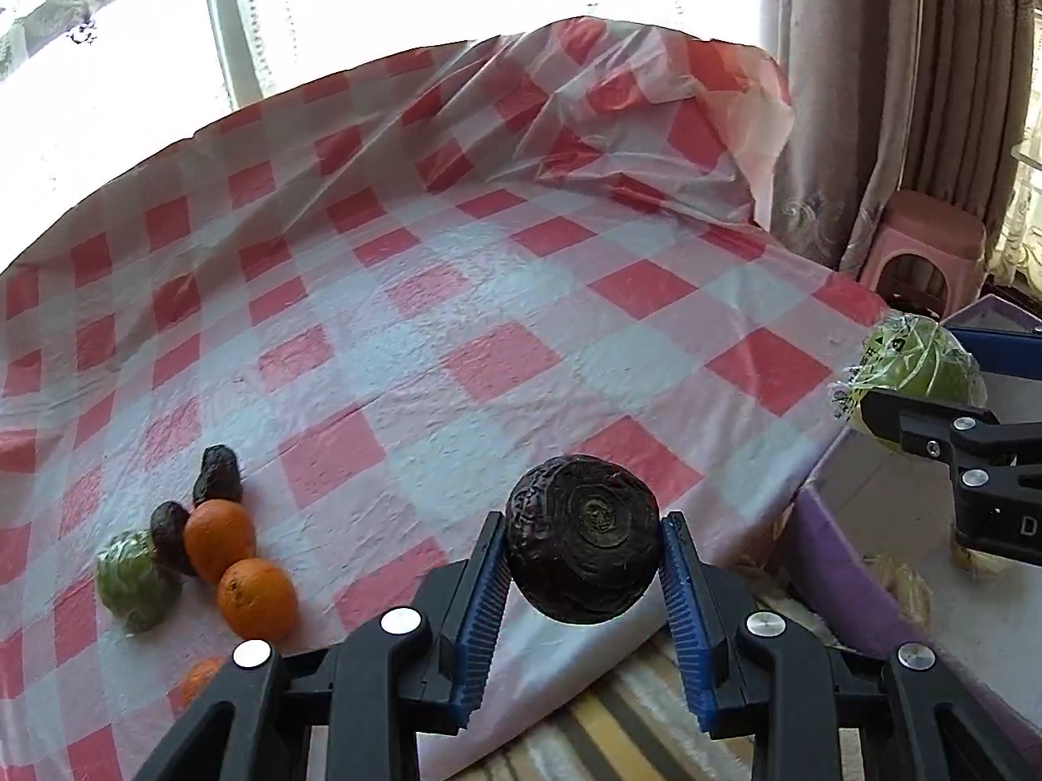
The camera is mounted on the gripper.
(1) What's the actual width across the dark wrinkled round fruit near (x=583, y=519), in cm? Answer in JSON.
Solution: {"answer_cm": 3.4}
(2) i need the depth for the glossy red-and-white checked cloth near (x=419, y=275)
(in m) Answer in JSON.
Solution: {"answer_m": 0.378}
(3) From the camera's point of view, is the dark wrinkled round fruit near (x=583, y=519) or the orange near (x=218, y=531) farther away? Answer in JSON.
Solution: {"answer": "orange"}
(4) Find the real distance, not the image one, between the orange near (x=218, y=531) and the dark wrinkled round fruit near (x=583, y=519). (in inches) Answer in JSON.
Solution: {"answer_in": 7.2}
